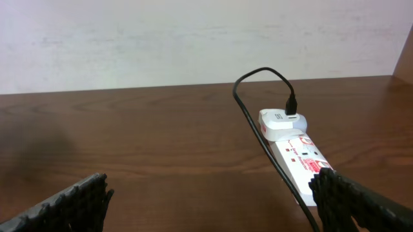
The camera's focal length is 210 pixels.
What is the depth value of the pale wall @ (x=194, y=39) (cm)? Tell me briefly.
55.3 centimetres or so.

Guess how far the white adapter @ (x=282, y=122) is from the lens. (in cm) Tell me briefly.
About 33.0 centimetres from the camera.

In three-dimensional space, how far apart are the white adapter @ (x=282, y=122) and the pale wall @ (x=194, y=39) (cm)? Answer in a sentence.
My estimate is 34.4 centimetres.

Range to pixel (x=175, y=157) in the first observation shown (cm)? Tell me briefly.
Roughly 35.3 centimetres.

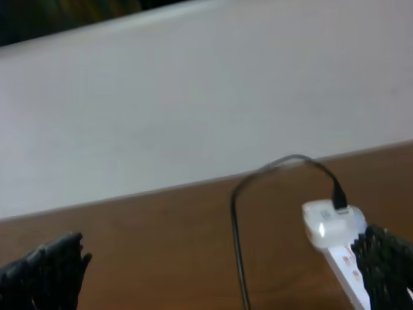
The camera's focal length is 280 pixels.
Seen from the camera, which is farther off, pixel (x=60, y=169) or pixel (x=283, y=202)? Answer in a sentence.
The farther one is pixel (x=60, y=169).

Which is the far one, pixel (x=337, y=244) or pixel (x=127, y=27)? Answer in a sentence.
I think pixel (x=127, y=27).

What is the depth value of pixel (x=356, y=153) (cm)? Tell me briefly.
Close to 60.7 centimetres.

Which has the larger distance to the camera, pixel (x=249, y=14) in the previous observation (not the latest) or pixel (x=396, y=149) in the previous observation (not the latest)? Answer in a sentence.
I'd go with pixel (x=249, y=14) in the previous observation (not the latest).

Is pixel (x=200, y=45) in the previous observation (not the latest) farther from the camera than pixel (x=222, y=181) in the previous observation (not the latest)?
Yes.

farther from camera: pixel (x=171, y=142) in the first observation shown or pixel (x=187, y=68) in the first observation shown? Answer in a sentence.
Pixel (x=187, y=68) in the first observation shown sits farther back.

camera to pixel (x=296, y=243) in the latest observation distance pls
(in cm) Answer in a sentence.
That's 39.2 centimetres.

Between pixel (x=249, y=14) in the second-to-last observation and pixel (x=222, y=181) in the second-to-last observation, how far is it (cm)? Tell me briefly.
42.5 centimetres or so.

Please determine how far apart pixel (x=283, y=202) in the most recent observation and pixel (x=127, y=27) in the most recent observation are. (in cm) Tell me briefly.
Estimated: 44.0 centimetres.

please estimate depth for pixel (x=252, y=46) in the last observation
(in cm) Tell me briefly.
About 55.0 centimetres from the camera.

